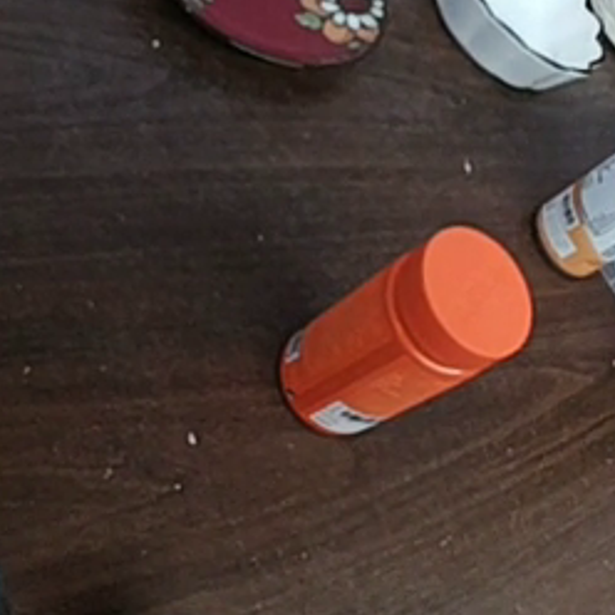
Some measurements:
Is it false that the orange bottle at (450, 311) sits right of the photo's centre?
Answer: no
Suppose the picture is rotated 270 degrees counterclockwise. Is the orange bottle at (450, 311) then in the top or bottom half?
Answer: bottom
